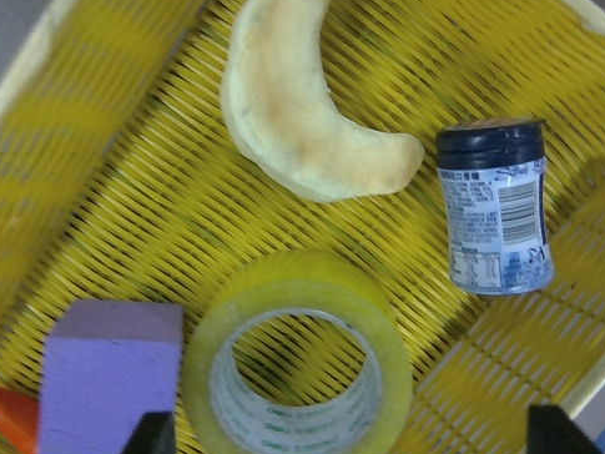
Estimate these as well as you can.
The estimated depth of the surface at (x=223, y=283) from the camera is 310 millimeters.
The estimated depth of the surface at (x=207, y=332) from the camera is 268 millimeters.
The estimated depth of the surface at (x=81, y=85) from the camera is 256 millimeters.
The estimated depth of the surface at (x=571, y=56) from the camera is 254 millimeters.
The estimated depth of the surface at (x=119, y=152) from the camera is 297 millimeters.
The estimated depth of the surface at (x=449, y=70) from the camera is 288 millimeters.
